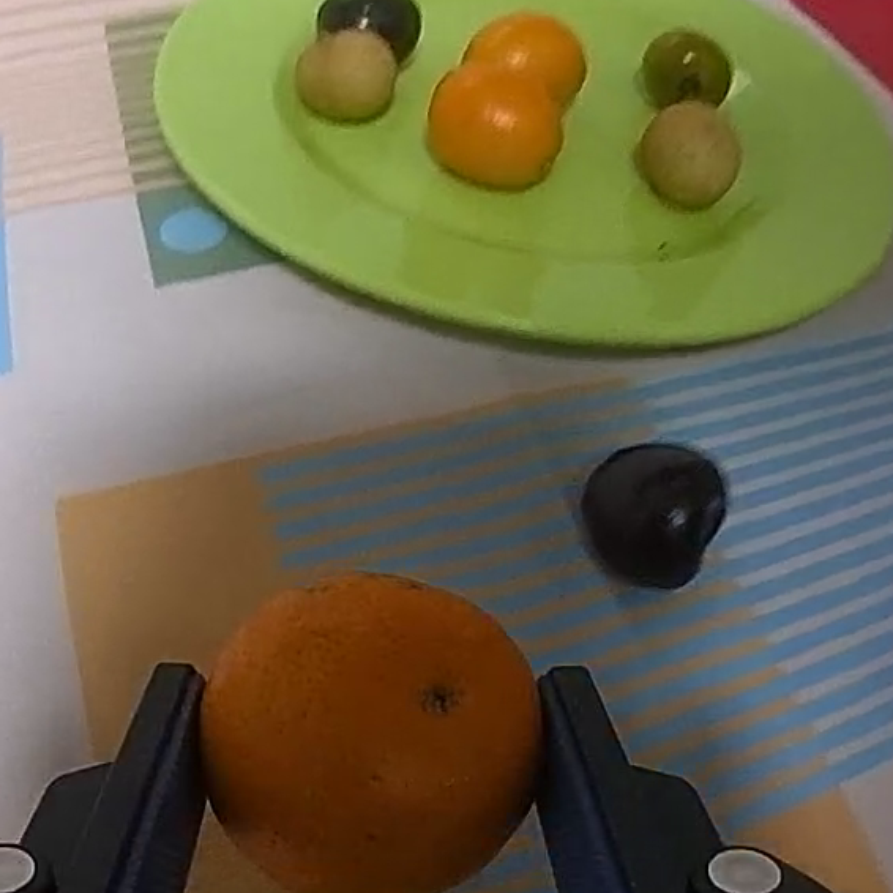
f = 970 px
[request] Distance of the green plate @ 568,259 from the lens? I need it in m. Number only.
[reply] 0.227
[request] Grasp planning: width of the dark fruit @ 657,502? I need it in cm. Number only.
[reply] 2.6
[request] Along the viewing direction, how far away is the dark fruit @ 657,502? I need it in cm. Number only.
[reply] 16.9
